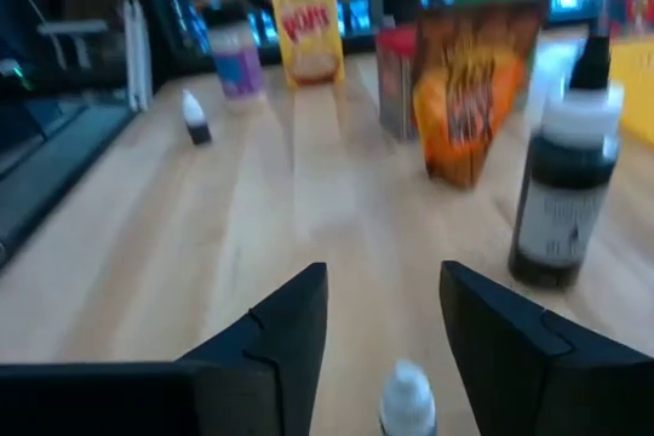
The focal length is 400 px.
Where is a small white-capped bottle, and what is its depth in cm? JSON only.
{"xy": [407, 407], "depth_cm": 11.5}
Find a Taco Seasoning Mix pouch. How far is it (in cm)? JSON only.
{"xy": [474, 40], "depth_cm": 22.6}
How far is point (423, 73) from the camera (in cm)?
23.6
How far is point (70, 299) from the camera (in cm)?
22.1
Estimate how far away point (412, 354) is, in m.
0.17
